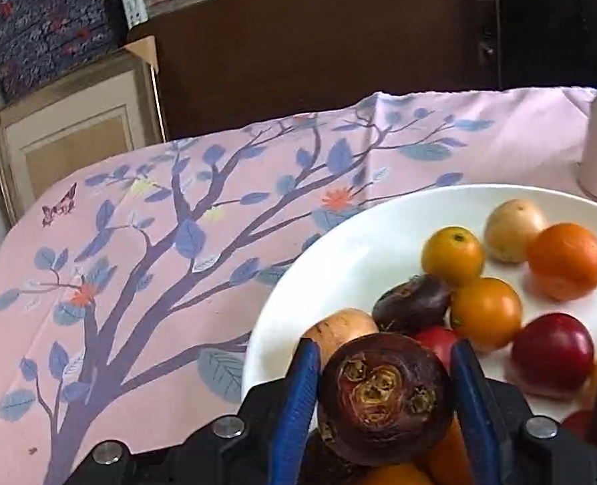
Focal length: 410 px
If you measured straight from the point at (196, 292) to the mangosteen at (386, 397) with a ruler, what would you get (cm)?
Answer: Straight line: 20.2 cm.
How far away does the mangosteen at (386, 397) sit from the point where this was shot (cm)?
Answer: It's roughly 10.6 cm from the lens.
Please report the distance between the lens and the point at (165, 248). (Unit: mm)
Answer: 333 mm, roughly.
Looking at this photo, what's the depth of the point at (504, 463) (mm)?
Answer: 65 mm, roughly.
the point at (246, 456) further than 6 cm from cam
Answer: Yes
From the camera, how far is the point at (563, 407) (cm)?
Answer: Maybe 15.2 cm.
